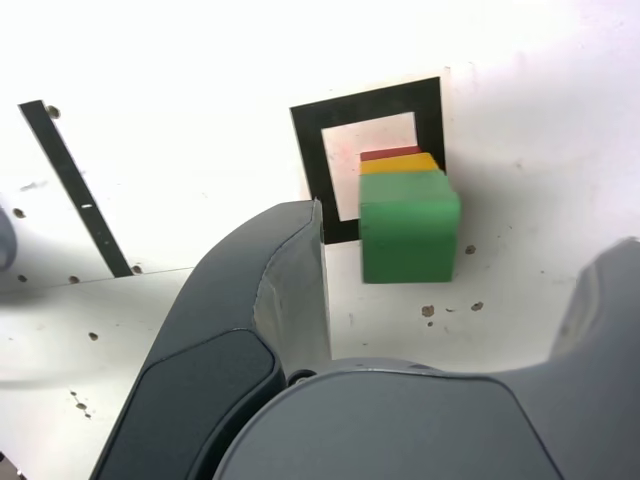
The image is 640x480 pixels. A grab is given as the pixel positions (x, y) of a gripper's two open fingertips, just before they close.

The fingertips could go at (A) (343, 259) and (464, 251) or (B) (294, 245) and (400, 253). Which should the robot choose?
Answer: A

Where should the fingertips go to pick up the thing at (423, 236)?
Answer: [[341, 223], [464, 219]]

